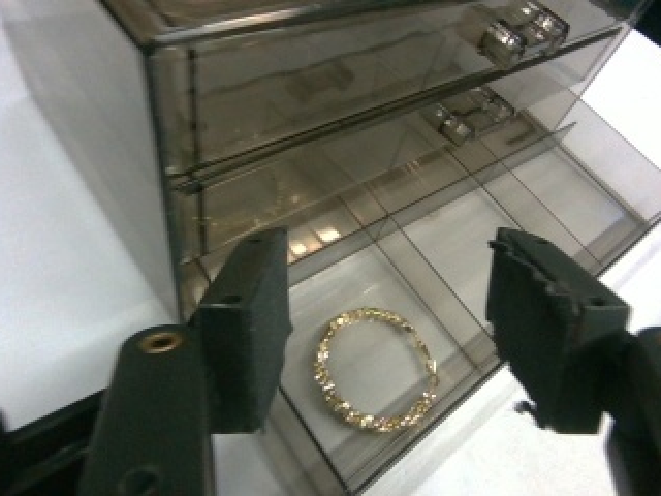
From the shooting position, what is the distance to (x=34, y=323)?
0.472 feet

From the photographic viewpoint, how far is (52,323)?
145 millimetres

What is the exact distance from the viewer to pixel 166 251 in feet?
0.370

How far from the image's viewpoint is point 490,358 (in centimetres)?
16.9

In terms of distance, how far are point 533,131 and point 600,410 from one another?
212mm

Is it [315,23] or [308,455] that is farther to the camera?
[308,455]

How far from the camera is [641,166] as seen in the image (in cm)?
22.4

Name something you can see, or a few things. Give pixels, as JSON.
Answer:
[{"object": "smoky clear plastic drawer", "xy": [575, 187]}, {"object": "gold chain bracelet", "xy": [376, 370]}]

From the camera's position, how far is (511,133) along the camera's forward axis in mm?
247

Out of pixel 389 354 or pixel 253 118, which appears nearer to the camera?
pixel 253 118

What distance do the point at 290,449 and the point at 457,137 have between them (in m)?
0.118

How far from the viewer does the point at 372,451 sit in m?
0.141

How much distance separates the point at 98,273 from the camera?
0.157m

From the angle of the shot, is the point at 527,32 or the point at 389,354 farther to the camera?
the point at 389,354

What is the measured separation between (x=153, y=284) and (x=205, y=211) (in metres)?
0.053

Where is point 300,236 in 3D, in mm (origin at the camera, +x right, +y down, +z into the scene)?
(-12, -4, 179)

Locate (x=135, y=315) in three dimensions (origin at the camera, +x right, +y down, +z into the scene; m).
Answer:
(-0.065, 0.022, 0.152)

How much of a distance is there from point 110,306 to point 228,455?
6.3cm
